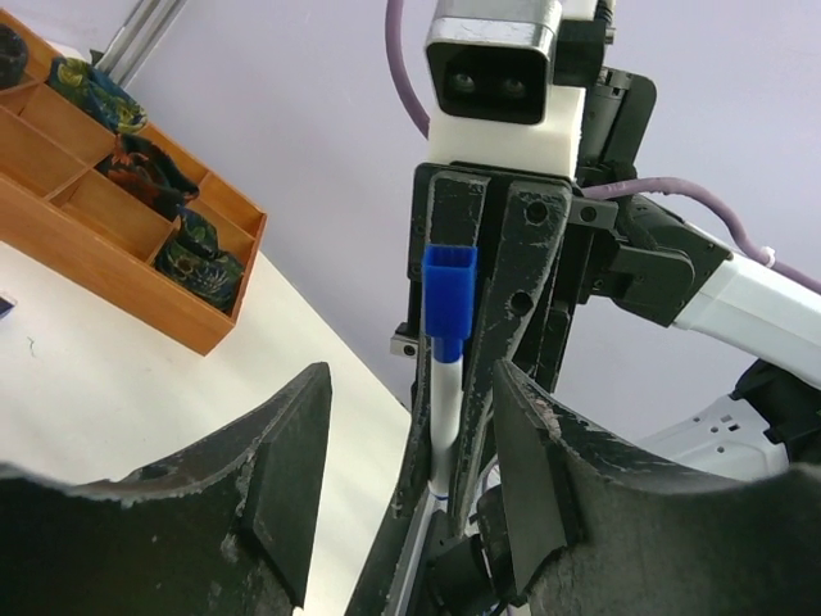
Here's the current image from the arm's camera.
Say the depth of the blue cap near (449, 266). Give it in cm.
Roughly 13.0 cm from the viewpoint.

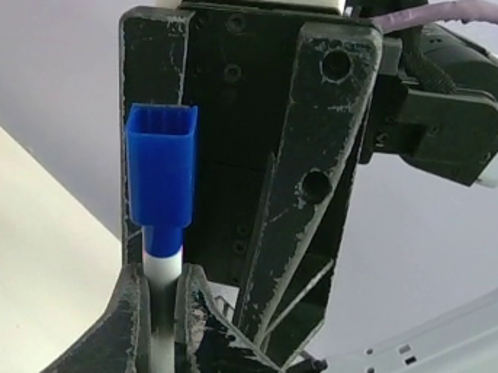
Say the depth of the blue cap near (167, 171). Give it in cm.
Roughly 10.9 cm from the viewpoint.

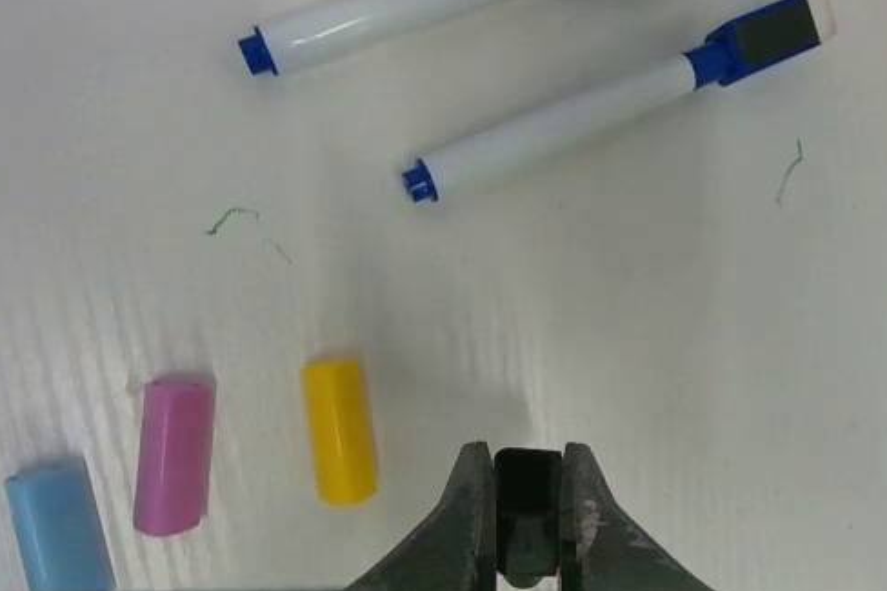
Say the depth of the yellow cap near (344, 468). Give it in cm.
Roughly 15.1 cm from the viewpoint.

